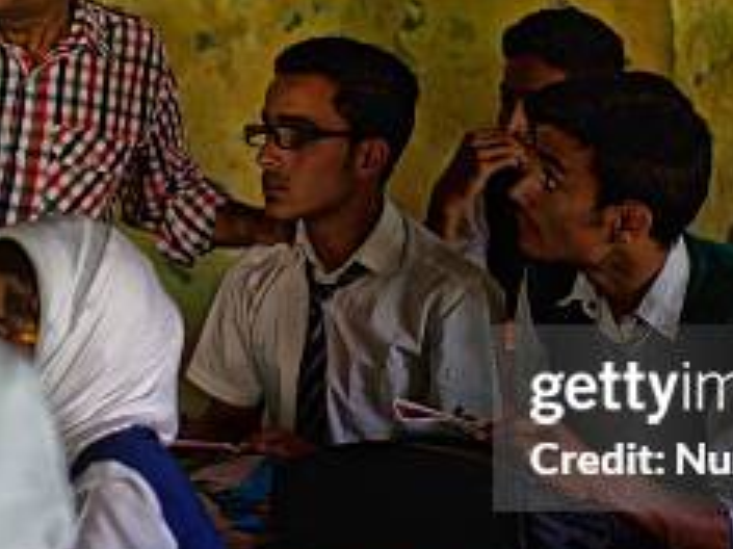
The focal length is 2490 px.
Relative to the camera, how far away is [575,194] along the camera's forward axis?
373cm

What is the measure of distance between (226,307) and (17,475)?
217 centimetres

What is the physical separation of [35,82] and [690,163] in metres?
1.27

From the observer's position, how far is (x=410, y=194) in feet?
17.8

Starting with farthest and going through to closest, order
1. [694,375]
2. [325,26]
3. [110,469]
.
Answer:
1. [325,26]
2. [694,375]
3. [110,469]

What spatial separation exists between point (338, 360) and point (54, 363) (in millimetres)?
1277

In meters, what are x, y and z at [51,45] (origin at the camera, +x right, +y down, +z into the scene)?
(-0.56, -0.41, 4.41)

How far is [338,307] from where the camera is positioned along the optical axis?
13.8 ft

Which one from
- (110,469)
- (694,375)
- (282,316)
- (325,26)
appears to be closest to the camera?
(110,469)

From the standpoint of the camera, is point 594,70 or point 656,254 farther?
point 594,70

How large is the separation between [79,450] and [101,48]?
161 centimetres

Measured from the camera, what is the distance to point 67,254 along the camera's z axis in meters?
3.01

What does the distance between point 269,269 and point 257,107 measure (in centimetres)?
133

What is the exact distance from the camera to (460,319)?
4.11 metres

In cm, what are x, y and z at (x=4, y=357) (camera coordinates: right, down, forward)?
(-33, 7, 225)

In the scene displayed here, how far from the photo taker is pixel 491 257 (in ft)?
15.2

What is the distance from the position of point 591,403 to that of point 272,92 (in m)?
0.90

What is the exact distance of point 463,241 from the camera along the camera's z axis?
15.5 ft

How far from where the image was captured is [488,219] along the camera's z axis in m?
4.73

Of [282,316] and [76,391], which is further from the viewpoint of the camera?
[282,316]

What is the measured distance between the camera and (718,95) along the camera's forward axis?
4.94m

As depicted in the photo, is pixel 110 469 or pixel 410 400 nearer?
pixel 110 469

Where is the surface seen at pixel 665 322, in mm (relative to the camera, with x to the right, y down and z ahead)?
(442, 71, 3690)
